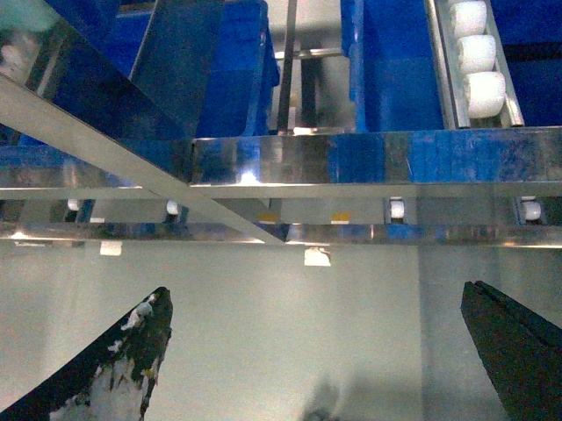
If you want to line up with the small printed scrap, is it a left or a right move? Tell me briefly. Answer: I'm going with left.
